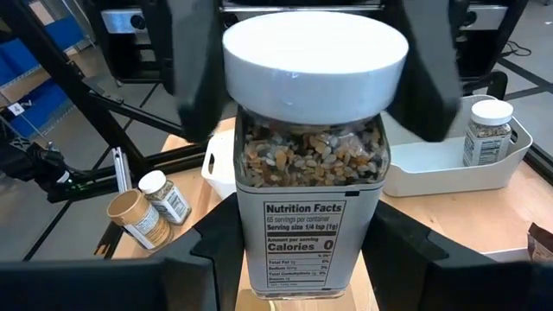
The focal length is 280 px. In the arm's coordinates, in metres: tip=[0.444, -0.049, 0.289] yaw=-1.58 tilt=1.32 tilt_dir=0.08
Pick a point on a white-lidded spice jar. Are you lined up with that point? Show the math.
White-lidded spice jar: at (313, 164)
Spot straight below the gripper: (304, 204)
Error right in the picture ≈ 0.010 m
Error up in the picture ≈ -0.023 m (as if seen from straight overhead; perspective puts the point's pixel above the landing spot)
Picture right, in the arm's axes = (cos(yaw), sin(yaw)) = (cos(-1.58), sin(-1.58)) = (-0.009, -1.000)
Picture up, in the arm's axes = (-sin(yaw), cos(yaw)) = (1.000, -0.009)
Move = error right · picture right + error up · picture up = 0.010 · (-0.009, -1.000) + (-0.023) · (1.000, -0.009) = (-0.023, -0.010) m
Goal = tip + move = (0.444, -0.049) + (-0.023, -0.010) = (0.421, -0.059) m
Distance to move = √((-0.023)² + (-0.010)²) = 0.025 m
Lined up (within 0.02 m)? 0.025 ≥ 0.02, so no
